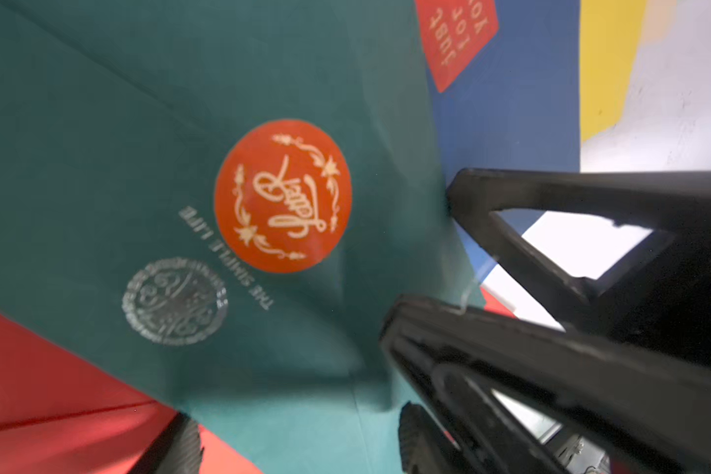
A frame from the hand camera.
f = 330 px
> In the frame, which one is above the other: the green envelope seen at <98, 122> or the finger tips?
the green envelope seen at <98, 122>
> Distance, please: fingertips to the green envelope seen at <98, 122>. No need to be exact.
~9 centimetres
